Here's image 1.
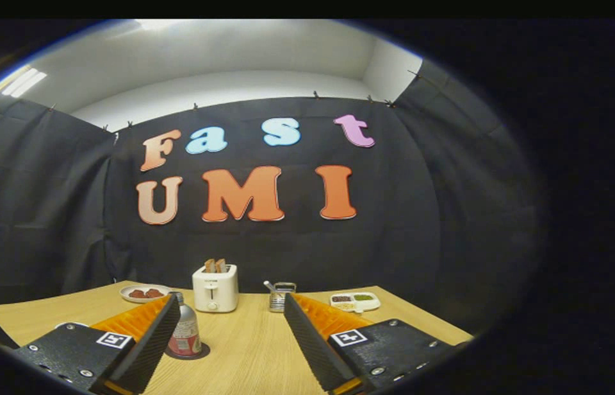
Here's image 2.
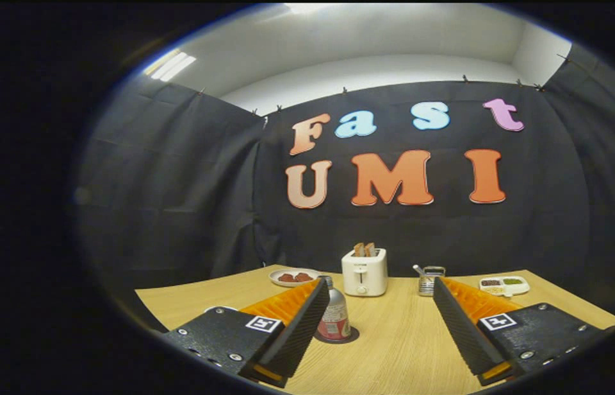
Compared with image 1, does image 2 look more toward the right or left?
left
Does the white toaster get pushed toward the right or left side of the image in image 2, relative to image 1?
right
